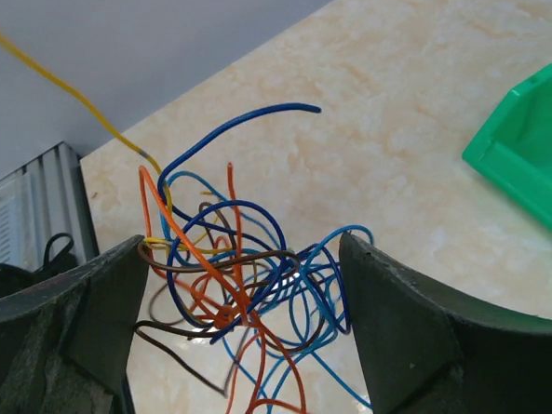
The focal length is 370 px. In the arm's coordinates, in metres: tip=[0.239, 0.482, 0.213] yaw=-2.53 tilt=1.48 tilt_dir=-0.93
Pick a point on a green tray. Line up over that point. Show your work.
Green tray: pixel (509, 151)
Where the gripper would land: (318, 342)
Offset right in the picture ≈ 0.173 m
Offset up in the picture ≈ 0.123 m
Picture right, in the arm's axes = (cos(yaw), sin(yaw)) = (cos(-2.53), sin(-2.53)) = (-0.819, -0.574)
Picture up, in the arm's axes = (-sin(yaw), cos(yaw)) = (0.574, -0.819)
Move = offset right × picture right + offset up × picture up = 0.173 × (-0.819, -0.574) + 0.123 × (0.574, -0.819) = (-0.071, -0.200) m
New position = tip + move = (0.239, 0.482) + (-0.071, -0.200) = (0.168, 0.282) m
Length of the move = √((-0.071)² + (-0.200)²) = 0.212 m
Already lined up (within 0.02 m)? 0.212 ≥ 0.02, so no
